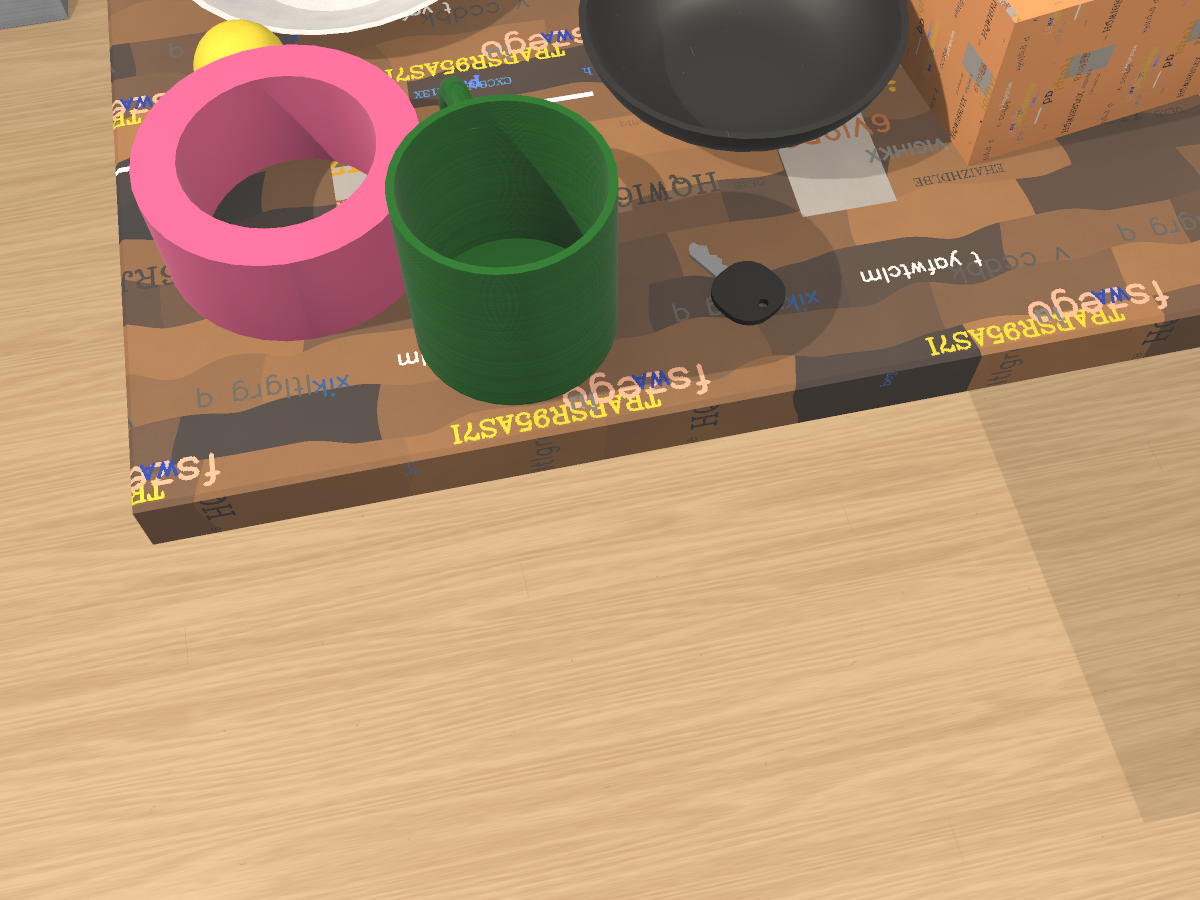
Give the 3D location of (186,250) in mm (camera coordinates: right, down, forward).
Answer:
(-150, -72, 498)

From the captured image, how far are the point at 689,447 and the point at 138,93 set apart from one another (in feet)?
3.322

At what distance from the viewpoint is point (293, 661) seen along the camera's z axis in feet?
4.699

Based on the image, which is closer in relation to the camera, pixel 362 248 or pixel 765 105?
pixel 362 248

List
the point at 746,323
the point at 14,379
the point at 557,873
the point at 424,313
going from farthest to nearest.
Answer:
the point at 14,379
the point at 557,873
the point at 746,323
the point at 424,313

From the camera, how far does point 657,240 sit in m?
0.560

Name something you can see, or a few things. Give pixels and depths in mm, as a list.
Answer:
- mug [507,214]: 542 mm
- key [741,287]: 544 mm

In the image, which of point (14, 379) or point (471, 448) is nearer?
point (471, 448)

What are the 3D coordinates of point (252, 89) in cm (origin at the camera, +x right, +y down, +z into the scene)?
(-13.7, -14.2, 54.3)

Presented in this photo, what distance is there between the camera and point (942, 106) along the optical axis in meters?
0.582

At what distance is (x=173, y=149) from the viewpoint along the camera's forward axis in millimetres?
522

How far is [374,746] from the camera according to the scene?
138.7 centimetres

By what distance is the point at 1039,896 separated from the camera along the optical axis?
4.298 feet

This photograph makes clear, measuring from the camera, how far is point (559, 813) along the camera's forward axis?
1.352 metres

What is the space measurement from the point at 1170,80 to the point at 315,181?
14.24 inches

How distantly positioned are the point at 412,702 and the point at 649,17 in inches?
37.14

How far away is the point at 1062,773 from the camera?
1368 mm

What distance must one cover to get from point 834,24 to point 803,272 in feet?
0.422
